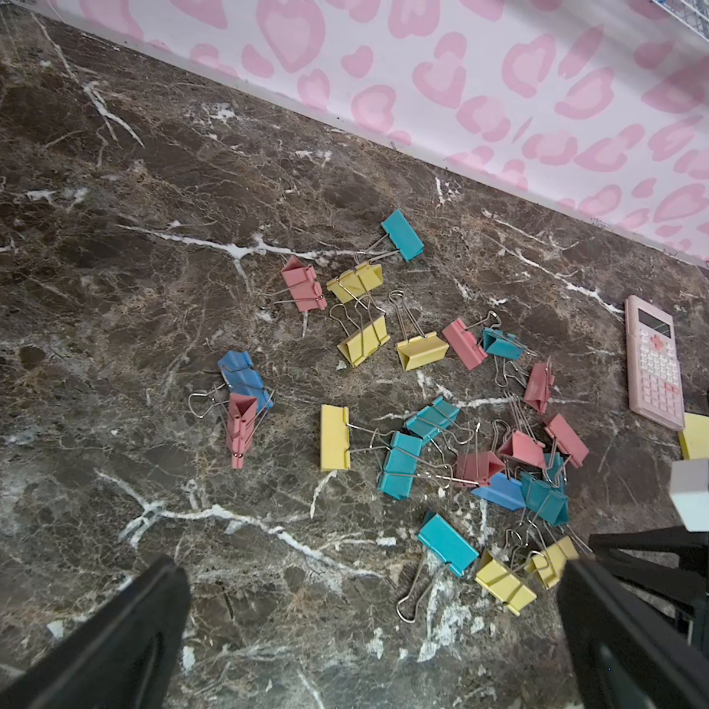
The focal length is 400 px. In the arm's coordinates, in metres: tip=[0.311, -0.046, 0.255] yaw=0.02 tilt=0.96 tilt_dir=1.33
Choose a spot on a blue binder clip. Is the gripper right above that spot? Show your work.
Blue binder clip: pixel (439, 535)
Spot straight below the gripper: (260, 564)
Error right in the image ≈ 0.149 m
Error up in the image ≈ 0.021 m
Image right, in the arm's axes = (cos(yaw), sin(yaw)) = (cos(0.02), sin(0.02)) = (1.000, 0.020)
Image up, in the arm's axes = (-sin(yaw), cos(yaw)) = (-0.020, 1.000)
Move = error right · image right + error up · image up = 0.149 · (1.000, 0.020) + 0.021 · (-0.020, 1.000) = (0.149, 0.024) m
Target = tip + move = (0.311, -0.046) + (0.149, 0.024) = (0.460, -0.022) m
Length of the move = √(0.149² + 0.024²) = 0.151 m
Lined up (within 0.02 m)? 0.151 ≥ 0.02, so no
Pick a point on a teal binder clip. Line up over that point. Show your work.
Teal binder clip: pixel (498, 343)
Spot straight below the gripper: (260, 564)
Error right in the image ≈ 0.225 m
Error up in the image ≈ 0.200 m
Image right, in the arm's axes = (cos(yaw), sin(yaw)) = (cos(0.02), sin(0.02)) = (1.000, 0.020)
Image up, in the arm's axes = (-sin(yaw), cos(yaw)) = (-0.020, 1.000)
Move = error right · image right + error up · image up = 0.225 · (1.000, 0.020) + 0.200 · (-0.020, 1.000) = (0.221, 0.205) m
Target = tip + move = (0.311, -0.046) + (0.221, 0.205) = (0.532, 0.159) m
Length of the move = √(0.221² + 0.205²) = 0.301 m
Lined up to begin with (within 0.02 m)? 0.301 ≥ 0.02, so no
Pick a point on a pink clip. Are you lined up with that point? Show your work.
Pink clip: pixel (459, 338)
Spot straight below the gripper: (260, 564)
Error right in the image ≈ 0.181 m
Error up in the image ≈ 0.202 m
Image right, in the arm's axes = (cos(yaw), sin(yaw)) = (cos(0.02), sin(0.02)) = (1.000, 0.020)
Image up, in the arm's axes = (-sin(yaw), cos(yaw)) = (-0.020, 1.000)
Move = error right · image right + error up · image up = 0.181 · (1.000, 0.020) + 0.202 · (-0.020, 1.000) = (0.177, 0.206) m
Target = tip + move = (0.311, -0.046) + (0.177, 0.206) = (0.488, 0.160) m
Length of the move = √(0.177² + 0.206²) = 0.272 m
Lined up (within 0.02 m)? 0.272 ≥ 0.02, so no
